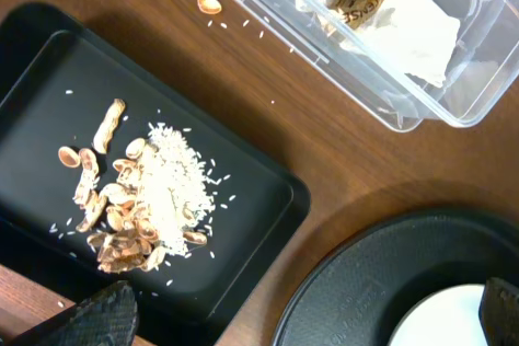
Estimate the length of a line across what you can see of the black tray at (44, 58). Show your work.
Actual size ≈ 18.8 cm
Opposite edges: (38, 281), (173, 91)
Size in pixels = √((173 − 38)² + (281 − 91)²) = 233 px
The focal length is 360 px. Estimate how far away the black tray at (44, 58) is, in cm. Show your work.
Depth = focal length × actual size ÷ size in pixels = 360 × 18.8 ÷ 233 = 29.0 cm
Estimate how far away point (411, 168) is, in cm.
37.3
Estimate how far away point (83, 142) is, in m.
0.306
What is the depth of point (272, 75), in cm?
33.5
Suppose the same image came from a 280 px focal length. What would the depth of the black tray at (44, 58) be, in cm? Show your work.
Depth = focal length × actual size ÷ size in pixels = 280 × 18.8 ÷ 233 = 22.6 cm
